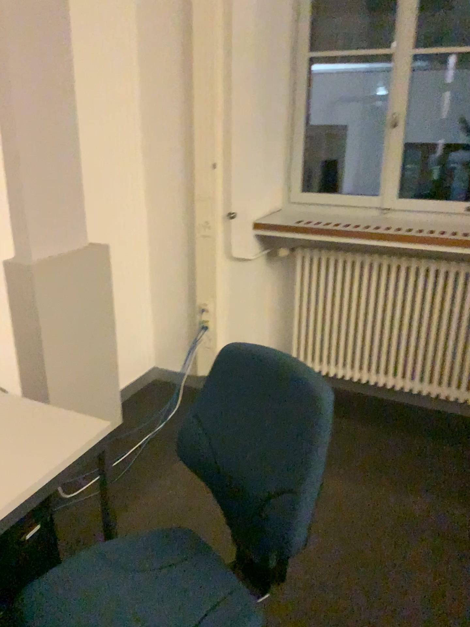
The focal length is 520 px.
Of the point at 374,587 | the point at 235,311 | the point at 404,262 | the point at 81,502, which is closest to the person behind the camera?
the point at 374,587

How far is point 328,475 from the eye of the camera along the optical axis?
2326 millimetres

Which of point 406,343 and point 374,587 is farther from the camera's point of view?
point 406,343

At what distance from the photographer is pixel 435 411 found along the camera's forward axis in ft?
9.30

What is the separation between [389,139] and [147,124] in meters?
1.27

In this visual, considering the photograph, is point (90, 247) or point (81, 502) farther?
point (90, 247)

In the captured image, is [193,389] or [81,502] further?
[193,389]

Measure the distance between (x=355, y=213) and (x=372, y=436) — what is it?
1.18 meters

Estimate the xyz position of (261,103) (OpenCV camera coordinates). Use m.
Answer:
(0.15, -1.07, 2.74)

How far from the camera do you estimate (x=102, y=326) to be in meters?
2.54

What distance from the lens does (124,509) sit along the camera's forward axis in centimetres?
211

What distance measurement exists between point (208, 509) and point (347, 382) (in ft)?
4.10

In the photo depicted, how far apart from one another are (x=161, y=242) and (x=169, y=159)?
1.47ft

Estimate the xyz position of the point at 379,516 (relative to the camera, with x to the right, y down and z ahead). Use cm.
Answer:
(58, 84, 209)

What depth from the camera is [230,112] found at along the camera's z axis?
99.1 inches

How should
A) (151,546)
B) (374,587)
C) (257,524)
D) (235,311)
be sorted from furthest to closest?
(235,311)
(374,587)
(151,546)
(257,524)

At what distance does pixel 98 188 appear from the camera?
256cm

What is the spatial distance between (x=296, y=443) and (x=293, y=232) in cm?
184

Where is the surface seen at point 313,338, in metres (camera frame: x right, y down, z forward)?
(0.46, 0.18, 3.00)

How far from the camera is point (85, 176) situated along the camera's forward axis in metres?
2.45

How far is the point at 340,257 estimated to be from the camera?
2.83 metres

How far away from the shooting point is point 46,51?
2049mm

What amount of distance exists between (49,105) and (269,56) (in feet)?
4.10
